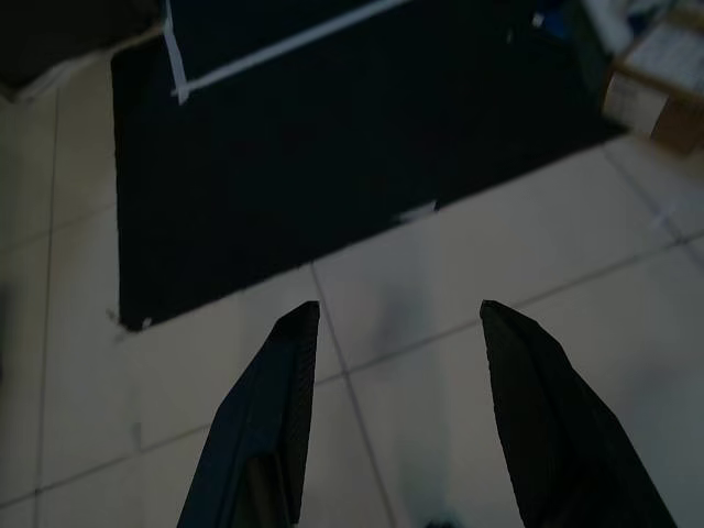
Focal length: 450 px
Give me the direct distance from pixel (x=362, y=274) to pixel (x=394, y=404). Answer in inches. 9.0
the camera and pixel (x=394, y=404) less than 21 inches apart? no
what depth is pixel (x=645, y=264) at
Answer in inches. 26.6
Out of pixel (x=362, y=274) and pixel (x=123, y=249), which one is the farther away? pixel (x=123, y=249)
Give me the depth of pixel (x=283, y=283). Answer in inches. 32.1
